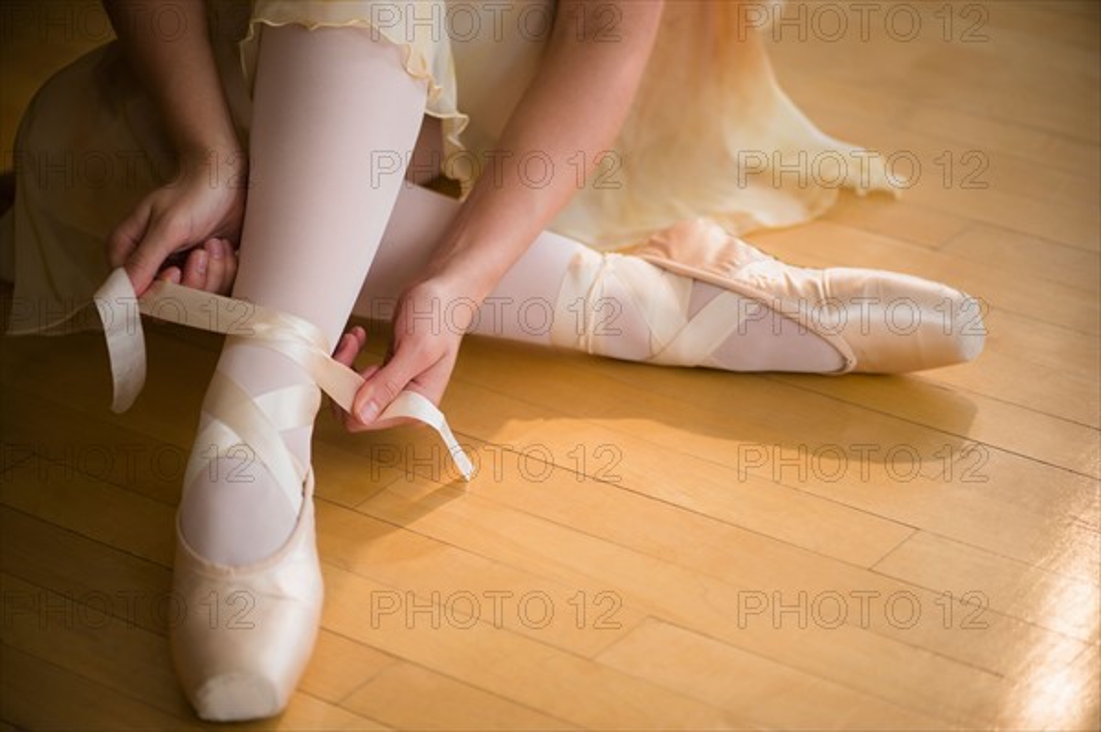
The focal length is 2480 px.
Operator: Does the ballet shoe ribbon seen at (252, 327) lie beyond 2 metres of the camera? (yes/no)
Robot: no
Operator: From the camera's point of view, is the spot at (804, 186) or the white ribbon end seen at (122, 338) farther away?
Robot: spot at (804, 186)
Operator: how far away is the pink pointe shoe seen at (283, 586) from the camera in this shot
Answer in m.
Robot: 1.32
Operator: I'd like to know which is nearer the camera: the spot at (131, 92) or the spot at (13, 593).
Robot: spot at (13, 593)
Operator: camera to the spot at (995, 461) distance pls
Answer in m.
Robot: 1.54
